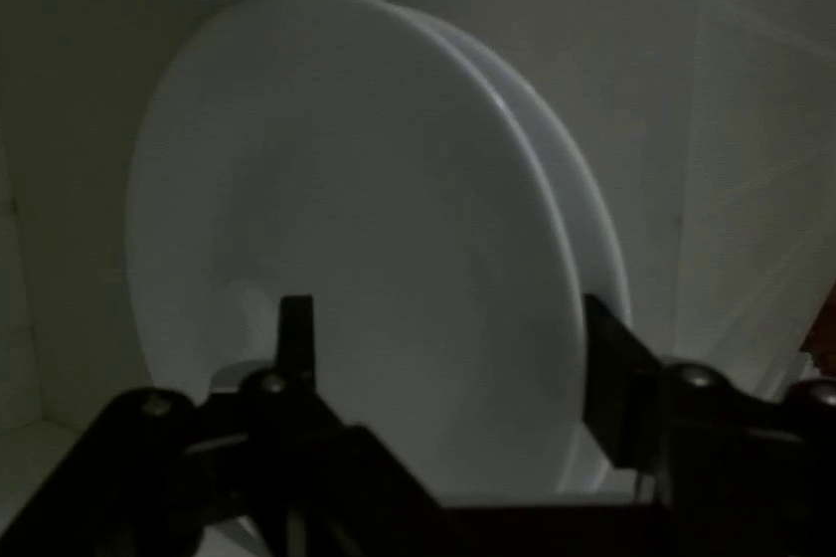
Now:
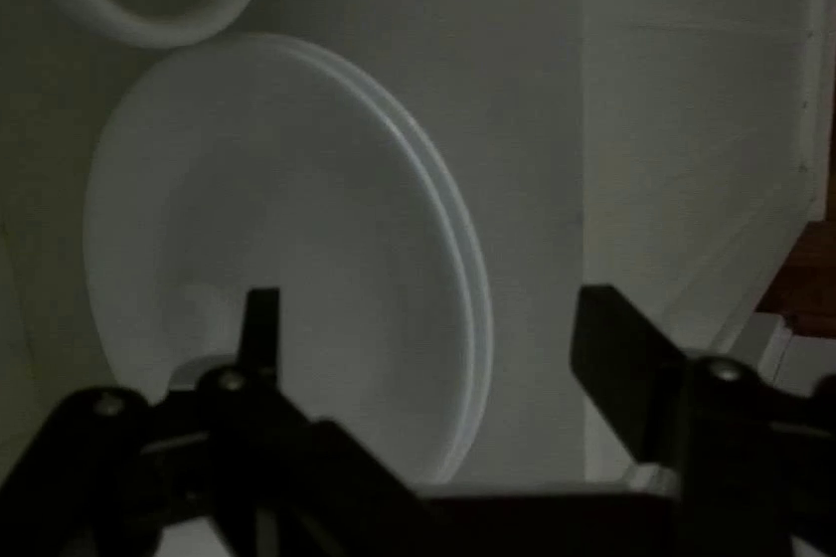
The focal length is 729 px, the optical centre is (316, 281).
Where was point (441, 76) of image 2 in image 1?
[512, 37]
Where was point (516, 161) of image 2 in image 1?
[594, 138]
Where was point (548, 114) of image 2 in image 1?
[637, 85]
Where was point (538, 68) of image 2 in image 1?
[630, 30]
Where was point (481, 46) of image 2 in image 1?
[562, 3]
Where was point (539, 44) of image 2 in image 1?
[633, 2]
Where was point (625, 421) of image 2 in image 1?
moved
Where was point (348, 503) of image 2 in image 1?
on the gripper
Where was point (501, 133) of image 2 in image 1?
[579, 106]
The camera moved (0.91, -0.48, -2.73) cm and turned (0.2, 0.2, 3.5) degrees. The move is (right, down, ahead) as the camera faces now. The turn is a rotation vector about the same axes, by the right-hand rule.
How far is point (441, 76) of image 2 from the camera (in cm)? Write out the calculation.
In image 1: (512, 37)
Lens distortion: small
Without the rotation = (512, 37) rotated by (-0.2, -0.2, -3.5) degrees = (494, 29)
Disparity in x = 494 - 441 = 53 px
Pixels from centre = 494 - 316 = 178 px
Depth = (focal length * move right - pixels from centre * move ahead) / disparity = (729 * 0.91 - 178 * (-2.73)) / 53 = (663.39 - (-485.94)) / 53 = 1149.33 / 53 = 21.7 cm
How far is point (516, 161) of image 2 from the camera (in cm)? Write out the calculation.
In image 1: (594, 138)
Lens distortion: small
Without the rotation = (594, 138) rotated by (-0.2, -0.2, -3.5) degrees = (582, 124)
Disparity in x = 582 - 516 = 66 px
Pixels from centre = 582 - 316 = 266 px
Depth = (focal length * move right - pixels from centre * move ahead) / disparity = (729 * 0.91 - 266 * (-2.73)) / 66 = (663.39 - (-726.18)) / 66 = 1389.57 / 66 = 21.1 cm
